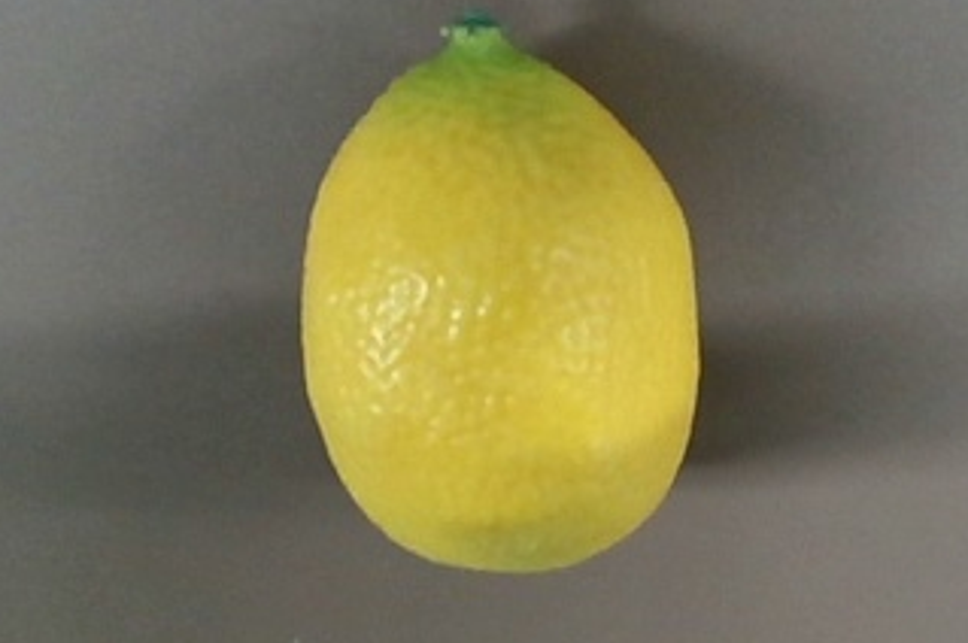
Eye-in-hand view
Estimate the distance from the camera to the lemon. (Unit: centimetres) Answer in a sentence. The depth is 16.2 cm.
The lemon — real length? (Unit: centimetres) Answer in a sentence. It's about 8.4 cm long.
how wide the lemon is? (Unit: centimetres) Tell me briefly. Just about 5.9 cm.
